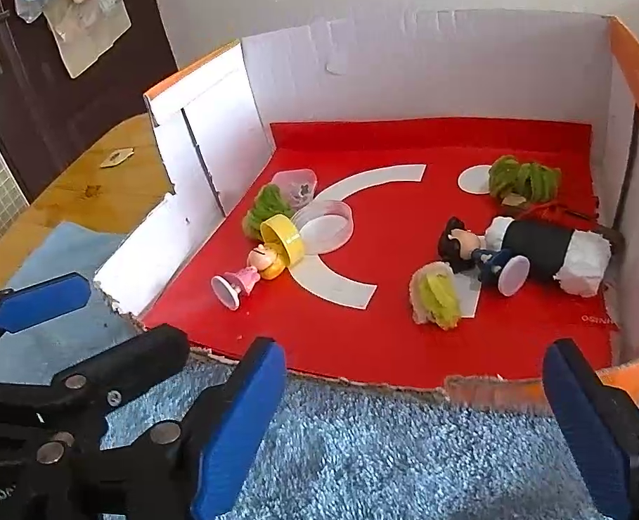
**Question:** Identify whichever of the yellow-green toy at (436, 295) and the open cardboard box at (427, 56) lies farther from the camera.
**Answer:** The open cardboard box.

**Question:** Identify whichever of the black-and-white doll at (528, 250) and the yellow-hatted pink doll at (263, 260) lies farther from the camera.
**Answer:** The yellow-hatted pink doll.

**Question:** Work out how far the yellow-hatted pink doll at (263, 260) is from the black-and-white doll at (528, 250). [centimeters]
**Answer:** 14.4 centimeters.

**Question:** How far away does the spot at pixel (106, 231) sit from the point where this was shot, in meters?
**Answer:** 0.384 meters.

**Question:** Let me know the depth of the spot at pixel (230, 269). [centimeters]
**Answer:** 27.4 centimeters.

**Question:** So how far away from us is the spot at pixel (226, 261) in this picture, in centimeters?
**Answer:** 28.3 centimeters.

